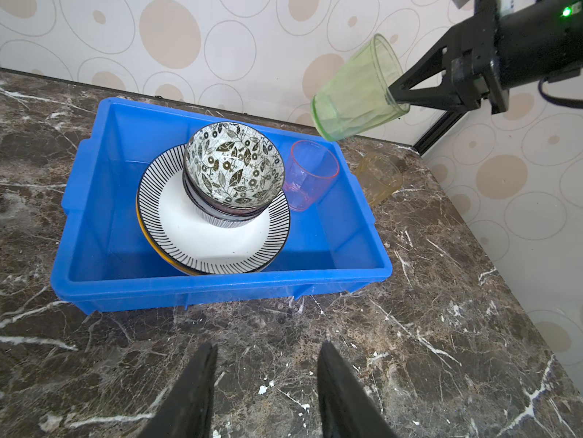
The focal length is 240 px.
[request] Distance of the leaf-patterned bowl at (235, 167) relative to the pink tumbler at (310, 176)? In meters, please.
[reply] 0.113m.
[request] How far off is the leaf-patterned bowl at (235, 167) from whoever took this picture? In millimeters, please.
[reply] 330mm.
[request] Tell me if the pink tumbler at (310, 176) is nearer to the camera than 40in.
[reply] Yes.
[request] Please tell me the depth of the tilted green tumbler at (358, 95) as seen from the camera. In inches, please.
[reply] 11.3in.
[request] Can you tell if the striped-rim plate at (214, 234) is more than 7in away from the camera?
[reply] Yes.
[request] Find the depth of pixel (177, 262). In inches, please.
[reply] 10.0in.
